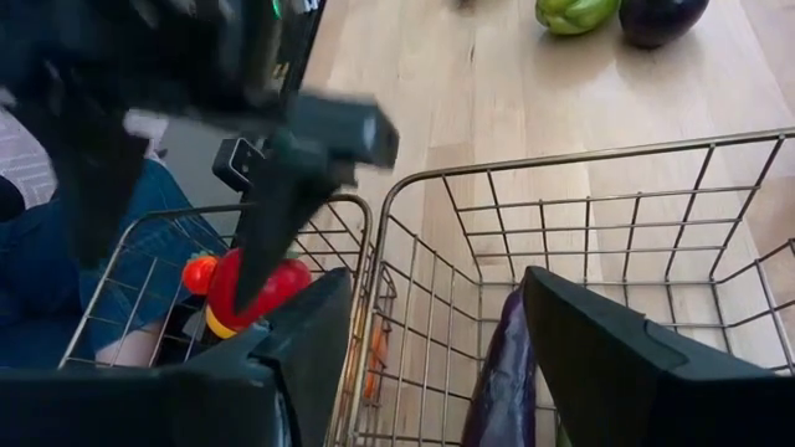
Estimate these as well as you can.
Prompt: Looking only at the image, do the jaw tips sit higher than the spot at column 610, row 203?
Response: no

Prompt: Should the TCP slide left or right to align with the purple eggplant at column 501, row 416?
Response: right

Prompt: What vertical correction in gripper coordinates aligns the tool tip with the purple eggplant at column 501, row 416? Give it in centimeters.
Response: 13.4 cm down

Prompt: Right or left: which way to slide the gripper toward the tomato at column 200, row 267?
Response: left

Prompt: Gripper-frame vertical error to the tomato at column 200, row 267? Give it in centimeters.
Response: 9.7 cm down

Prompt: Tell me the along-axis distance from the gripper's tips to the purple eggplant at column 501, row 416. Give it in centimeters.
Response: 8.5 cm

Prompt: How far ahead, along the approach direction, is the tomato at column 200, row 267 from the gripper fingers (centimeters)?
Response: 20.6 cm

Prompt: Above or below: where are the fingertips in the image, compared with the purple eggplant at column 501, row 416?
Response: above

